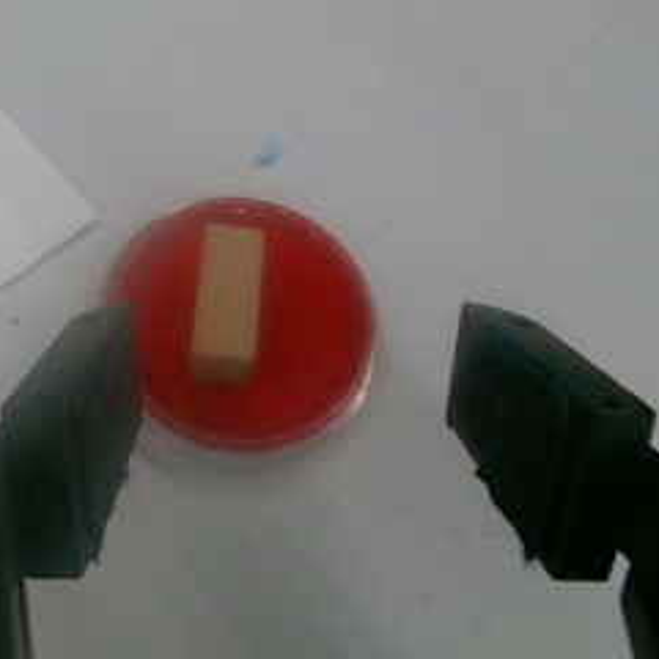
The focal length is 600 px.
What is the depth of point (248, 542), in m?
0.161
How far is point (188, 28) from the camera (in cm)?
22.1
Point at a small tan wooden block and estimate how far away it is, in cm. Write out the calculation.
Location: (229, 300)
Edge pixels: (220, 379), (237, 227)
Size in the image = √((237 − 220)² + (379 − 227)²) = 153 px
True size ≈ 3.9 cm
Depth = focal length × true size / size in the image = 600 × 3.9 / 153 = 15.3 cm
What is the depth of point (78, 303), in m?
0.177
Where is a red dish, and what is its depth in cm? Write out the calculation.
Location: (314, 347)
Edge pixels: (210, 201), (285, 446)
Size in the image = √((285 − 210)² + (446 − 201)²) = 256 px
True size ≈ 7.5 cm
Depth = focal length × true size / size in the image = 600 × 7.5 / 256 = 17.6 cm
